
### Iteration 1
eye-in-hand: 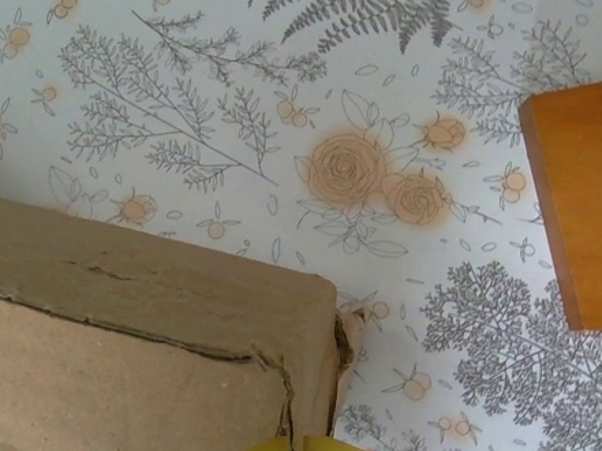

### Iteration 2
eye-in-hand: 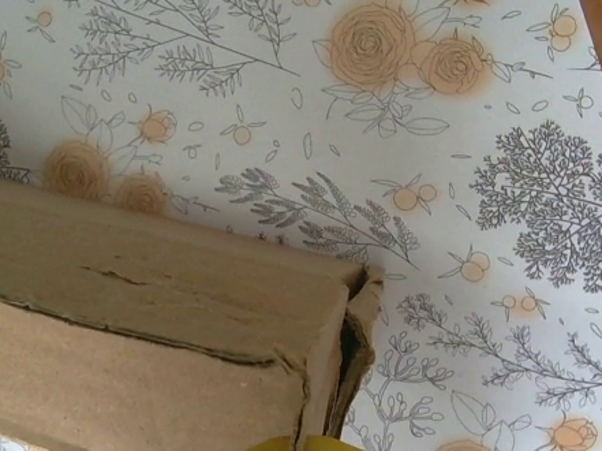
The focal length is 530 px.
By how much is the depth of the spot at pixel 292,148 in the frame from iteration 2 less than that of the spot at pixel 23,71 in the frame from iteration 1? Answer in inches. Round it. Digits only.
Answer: 2
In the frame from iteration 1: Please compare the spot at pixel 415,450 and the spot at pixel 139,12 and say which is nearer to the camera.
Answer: spot at pixel 415,450
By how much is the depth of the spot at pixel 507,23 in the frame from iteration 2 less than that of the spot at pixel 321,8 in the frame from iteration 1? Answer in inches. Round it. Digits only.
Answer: 2
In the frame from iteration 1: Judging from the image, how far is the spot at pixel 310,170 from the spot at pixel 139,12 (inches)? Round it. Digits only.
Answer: 6
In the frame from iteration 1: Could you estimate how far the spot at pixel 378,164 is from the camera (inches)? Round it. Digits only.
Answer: 11
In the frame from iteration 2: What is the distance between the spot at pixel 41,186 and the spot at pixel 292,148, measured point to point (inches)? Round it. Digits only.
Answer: 6
